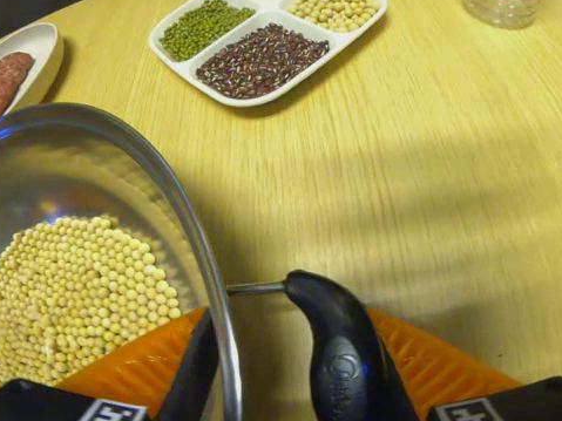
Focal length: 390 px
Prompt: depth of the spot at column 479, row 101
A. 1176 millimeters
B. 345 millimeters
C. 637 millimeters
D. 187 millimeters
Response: D.

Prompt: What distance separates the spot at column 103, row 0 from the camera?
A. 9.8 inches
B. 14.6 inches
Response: B.

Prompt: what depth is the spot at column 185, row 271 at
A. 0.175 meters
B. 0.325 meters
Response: A.

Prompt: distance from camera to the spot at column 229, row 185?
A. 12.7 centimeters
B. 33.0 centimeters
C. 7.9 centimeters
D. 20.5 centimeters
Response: D.

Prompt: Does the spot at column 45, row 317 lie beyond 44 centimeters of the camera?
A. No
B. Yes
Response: A.

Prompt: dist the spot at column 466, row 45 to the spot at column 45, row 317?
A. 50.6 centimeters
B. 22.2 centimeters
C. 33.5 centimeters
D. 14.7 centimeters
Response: C.

